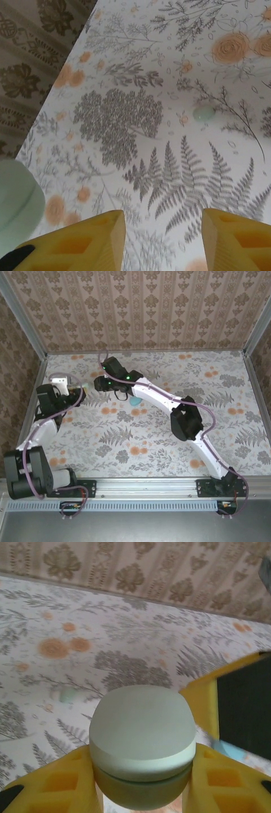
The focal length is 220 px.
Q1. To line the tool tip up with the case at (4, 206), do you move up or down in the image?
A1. Up.

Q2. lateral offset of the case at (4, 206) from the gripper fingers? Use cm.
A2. 6.1cm left.

